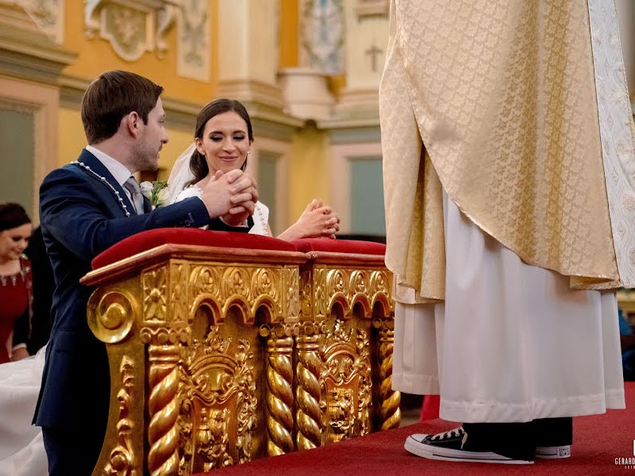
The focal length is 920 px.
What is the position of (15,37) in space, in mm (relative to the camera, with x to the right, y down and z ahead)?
(-2303, -1529, 6970)

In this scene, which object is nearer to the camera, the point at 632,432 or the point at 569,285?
the point at 569,285

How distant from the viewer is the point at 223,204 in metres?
2.44

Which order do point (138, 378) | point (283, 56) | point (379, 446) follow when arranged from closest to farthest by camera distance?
1. point (138, 378)
2. point (379, 446)
3. point (283, 56)

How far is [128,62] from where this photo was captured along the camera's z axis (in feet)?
29.5

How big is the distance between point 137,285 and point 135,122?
56 centimetres

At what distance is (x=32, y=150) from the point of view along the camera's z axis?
7.18 metres

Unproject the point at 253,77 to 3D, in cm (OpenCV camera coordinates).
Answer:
(-70, -177, 1007)

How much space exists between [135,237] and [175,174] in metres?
1.92

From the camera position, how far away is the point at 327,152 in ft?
35.3

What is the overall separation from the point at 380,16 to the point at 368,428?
26.2 ft

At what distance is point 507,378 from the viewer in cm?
230

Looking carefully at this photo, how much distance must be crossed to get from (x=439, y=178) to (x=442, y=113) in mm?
174

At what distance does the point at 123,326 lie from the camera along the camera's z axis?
229cm

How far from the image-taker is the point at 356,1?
1053 centimetres

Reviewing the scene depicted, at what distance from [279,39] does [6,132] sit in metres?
4.40

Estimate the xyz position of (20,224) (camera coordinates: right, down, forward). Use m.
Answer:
(-1.66, -0.07, 5.10)

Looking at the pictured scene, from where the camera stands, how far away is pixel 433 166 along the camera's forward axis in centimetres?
249

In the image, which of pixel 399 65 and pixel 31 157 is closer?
pixel 399 65

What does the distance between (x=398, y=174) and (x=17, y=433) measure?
2.60m

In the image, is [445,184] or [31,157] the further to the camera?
[31,157]

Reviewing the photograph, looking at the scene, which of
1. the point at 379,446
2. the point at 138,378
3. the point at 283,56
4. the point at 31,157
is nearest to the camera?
the point at 138,378

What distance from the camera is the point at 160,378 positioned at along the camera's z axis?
222 cm
